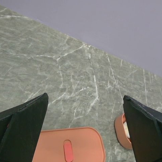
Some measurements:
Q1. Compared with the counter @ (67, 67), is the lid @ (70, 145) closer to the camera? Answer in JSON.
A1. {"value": true}

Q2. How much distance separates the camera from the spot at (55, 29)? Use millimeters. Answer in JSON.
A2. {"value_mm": 531}

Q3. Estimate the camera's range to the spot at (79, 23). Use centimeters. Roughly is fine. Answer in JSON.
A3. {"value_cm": 52}

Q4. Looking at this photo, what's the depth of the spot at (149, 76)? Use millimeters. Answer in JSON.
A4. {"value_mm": 669}

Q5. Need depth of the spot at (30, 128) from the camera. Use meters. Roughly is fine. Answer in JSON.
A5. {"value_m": 0.11}

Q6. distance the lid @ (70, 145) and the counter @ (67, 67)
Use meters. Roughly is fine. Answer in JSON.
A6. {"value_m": 0.24}

